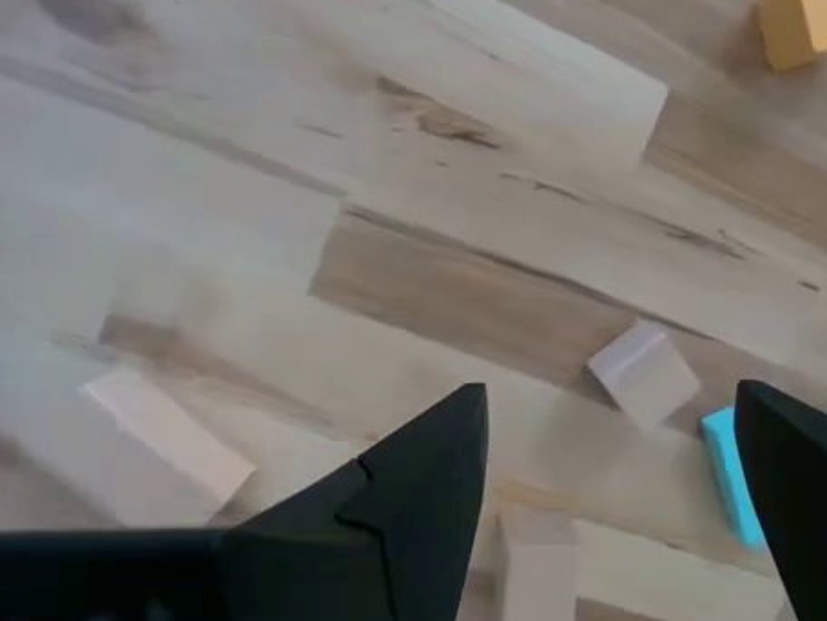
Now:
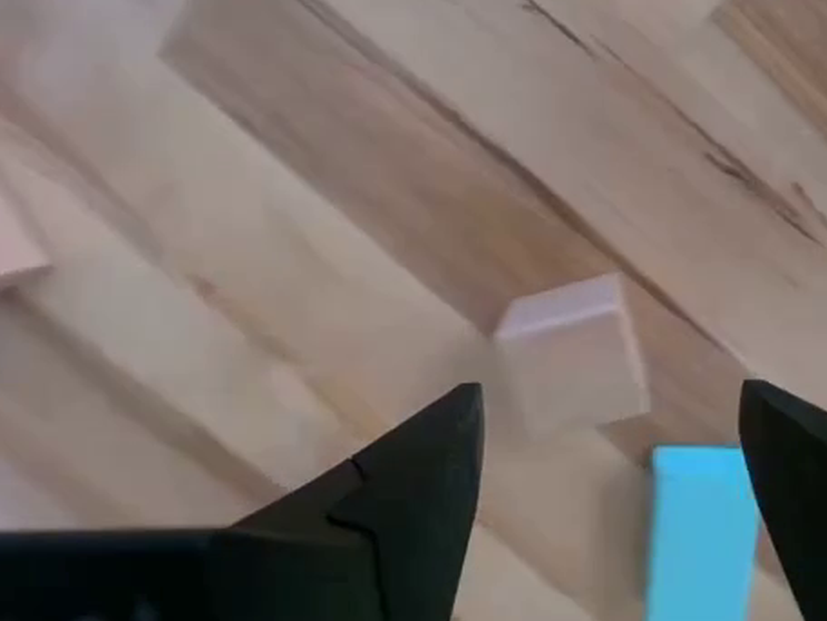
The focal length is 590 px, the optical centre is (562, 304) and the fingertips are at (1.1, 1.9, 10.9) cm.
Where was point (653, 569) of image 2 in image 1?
[734, 507]
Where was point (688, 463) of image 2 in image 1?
[727, 418]
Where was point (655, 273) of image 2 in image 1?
[663, 311]
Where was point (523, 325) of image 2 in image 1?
[611, 371]
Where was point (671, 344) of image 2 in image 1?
[694, 350]
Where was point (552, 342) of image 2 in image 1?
[636, 371]
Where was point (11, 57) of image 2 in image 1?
[201, 333]
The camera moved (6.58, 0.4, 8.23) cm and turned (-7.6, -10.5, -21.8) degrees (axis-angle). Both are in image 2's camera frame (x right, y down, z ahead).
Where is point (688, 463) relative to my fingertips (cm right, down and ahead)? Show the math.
Same point in image 1: (727, 418)
Lens distortion: small
With the camera's turn undone = (727, 418) rotated by (7.6, 10.5, 21.8) degrees = (800, 420)
Parallax in x = 800 - 688 = 112 px
Pixels from centre = 800 - 562 = 238 px
Depth = (focal length * move right - pixels from centre * move ahead) / parallax = (590 * 6.58 - 238 * 8.23) / 112 = (3882.2 - 1958.74) / 112 = 1923.46 / 112 = 17.2 cm
Right of the camera = (x - centre x) * depth / focal length = (688 - 562) * 17.2 / 590 = 3.7 cm
Down from the camera = (y - centre y) * depth / focal length = (463 - 304) * 17.2 / 590 = 4.6 cm
Offset = (right, down, depth) - fingertips = (3.7, 4.6, 17.2) - (1.1, 1.9, 10.9) = (2.6, 2.7, 6.3) cm
Is that point where the fingertips would close? no
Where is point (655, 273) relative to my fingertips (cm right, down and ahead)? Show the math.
Same point in image 1: (663, 311)
Lens distortion: small
With the camera's turn undone = (663, 311) rotated by (7.6, 10.5, 21.8) degrees = (782, 293)
Parallax in x = 782 - 655 = 127 px
Pixels from centre = 782 - 562 = 220 px
Depth = (focal length * move right - pixels from centre * move ahead) / parallax = (590 * 6.58 - 220 * 8.23) / 127 = (3882.2 - 1810.6) / 127 = 2071.6 / 127 = 16.3 cm
Right of the camera = (x - centre x) * depth / focal length = (655 - 562) * 16.3 / 590 = 2.6 cm
Down from the camera = (y - centre y) * depth / focal length = (273 - 304) * 16.3 / 590 = -0.9 cm
Offset = (right, down, depth) - fingertips = (2.6, -0.9, 16.3) - (1.1, 1.9, 10.9) = (1.5, -2.8, 5.4) cm
Is that point where the fingertips would close? no
